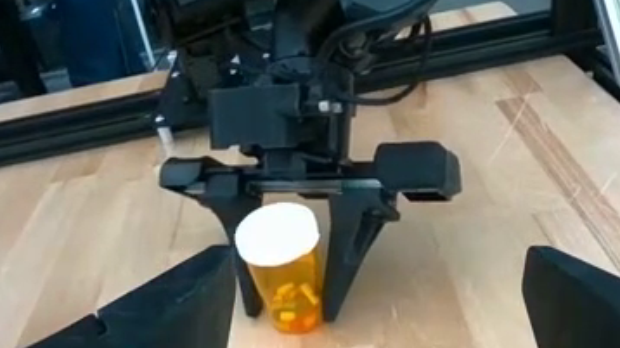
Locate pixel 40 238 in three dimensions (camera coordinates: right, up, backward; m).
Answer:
(-0.220, -0.052, -0.461)

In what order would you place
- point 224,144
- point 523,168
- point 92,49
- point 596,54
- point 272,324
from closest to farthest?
1. point 224,144
2. point 272,324
3. point 523,168
4. point 596,54
5. point 92,49

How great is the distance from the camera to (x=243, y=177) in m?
0.332

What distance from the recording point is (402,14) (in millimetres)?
271

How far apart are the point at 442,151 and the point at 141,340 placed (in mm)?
256

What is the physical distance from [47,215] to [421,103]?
347 mm

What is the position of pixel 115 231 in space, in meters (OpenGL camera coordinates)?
(-0.155, -0.045, -0.450)

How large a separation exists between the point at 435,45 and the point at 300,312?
0.360 metres

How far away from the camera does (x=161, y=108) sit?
0.565 metres

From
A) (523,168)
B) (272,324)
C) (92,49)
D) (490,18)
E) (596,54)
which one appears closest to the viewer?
(272,324)

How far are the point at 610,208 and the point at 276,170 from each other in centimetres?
22.3

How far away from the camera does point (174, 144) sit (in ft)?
1.796

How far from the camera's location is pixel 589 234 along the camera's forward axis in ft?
1.139

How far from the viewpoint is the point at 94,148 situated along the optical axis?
0.575m

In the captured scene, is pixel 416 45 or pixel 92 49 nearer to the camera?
pixel 416 45

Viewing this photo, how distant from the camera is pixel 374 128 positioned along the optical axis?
1.633 ft

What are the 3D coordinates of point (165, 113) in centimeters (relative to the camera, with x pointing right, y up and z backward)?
(-14.2, 6.0, -55.6)

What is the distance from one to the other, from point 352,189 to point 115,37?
77.66 inches

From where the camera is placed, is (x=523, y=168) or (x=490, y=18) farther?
(x=490, y=18)

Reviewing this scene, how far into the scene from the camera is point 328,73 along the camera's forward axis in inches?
11.92

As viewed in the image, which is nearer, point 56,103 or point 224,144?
point 224,144

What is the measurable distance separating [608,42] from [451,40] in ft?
0.490

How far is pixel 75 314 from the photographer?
1.241 feet
